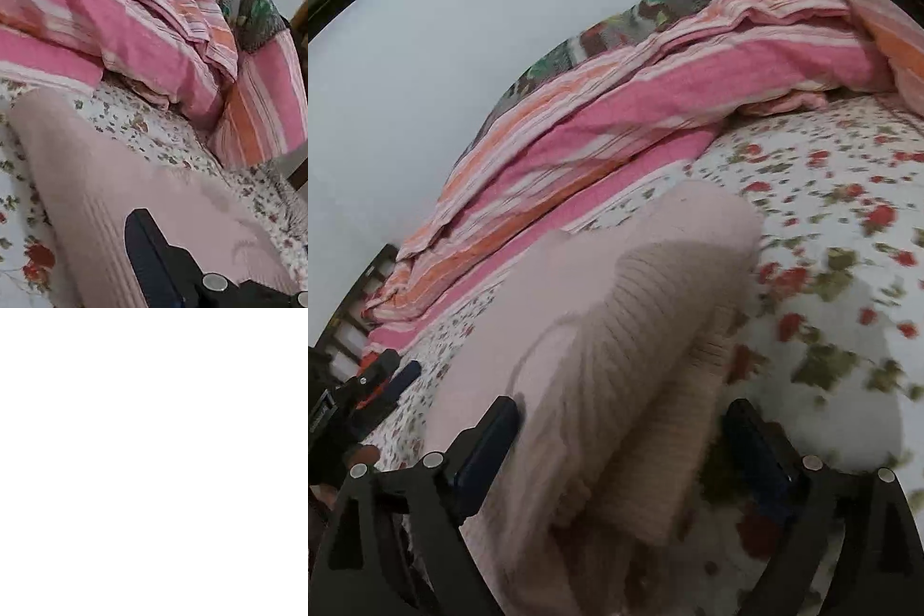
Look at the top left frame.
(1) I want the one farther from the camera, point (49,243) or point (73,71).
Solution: Point (73,71)
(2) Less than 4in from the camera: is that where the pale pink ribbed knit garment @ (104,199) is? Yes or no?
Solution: No
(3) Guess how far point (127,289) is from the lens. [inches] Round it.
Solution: 7in
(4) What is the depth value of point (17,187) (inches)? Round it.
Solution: 9in
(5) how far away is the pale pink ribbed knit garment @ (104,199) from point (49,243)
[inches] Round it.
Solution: 2in
